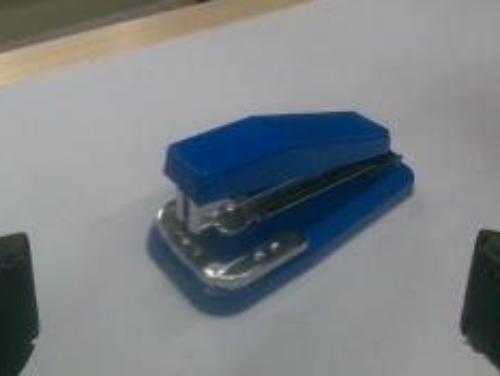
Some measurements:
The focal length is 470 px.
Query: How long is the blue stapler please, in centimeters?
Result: 11.5 centimeters
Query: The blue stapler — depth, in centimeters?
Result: 18.2 centimeters
